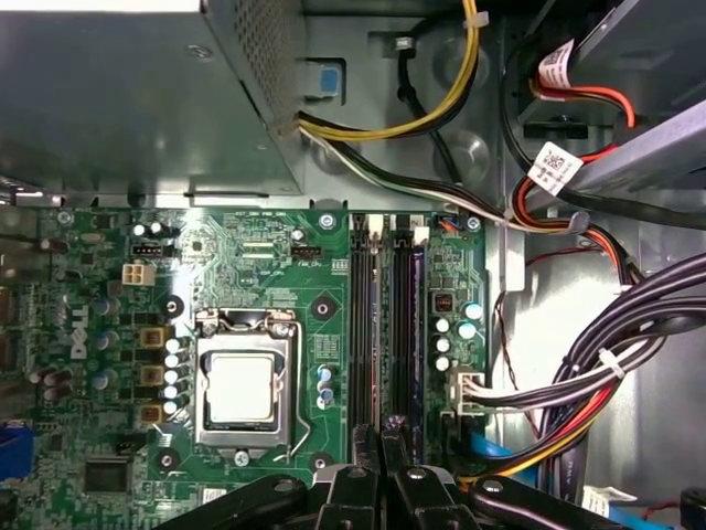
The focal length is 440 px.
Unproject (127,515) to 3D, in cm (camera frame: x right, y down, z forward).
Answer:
(-10.9, 11.9, 21.1)

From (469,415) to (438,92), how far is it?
0.17m

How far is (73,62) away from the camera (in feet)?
0.32

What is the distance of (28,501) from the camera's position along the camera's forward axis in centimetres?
21.1

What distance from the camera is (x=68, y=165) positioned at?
17.8 cm

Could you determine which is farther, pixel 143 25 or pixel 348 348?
pixel 348 348

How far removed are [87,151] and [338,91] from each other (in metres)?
0.13

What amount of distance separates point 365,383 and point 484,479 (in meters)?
0.11

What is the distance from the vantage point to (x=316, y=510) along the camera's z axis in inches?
3.75

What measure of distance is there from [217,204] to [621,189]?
178 mm

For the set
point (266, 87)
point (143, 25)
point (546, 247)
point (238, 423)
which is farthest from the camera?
point (546, 247)

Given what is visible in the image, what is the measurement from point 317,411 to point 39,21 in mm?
180

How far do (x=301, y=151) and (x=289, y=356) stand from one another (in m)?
0.10

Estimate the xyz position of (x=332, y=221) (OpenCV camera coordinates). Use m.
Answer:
(-0.009, -0.025, 0.218)

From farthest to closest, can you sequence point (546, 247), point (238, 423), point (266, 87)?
point (546, 247) → point (238, 423) → point (266, 87)

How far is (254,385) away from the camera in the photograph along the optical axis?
0.21m

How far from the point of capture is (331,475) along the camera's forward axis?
10.4cm

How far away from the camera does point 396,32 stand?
0.769 feet

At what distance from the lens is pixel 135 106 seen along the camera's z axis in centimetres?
12.0

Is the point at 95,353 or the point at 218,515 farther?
the point at 95,353

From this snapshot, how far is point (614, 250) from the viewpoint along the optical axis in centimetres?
18.3

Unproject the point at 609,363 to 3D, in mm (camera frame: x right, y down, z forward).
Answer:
(94, 34, 158)
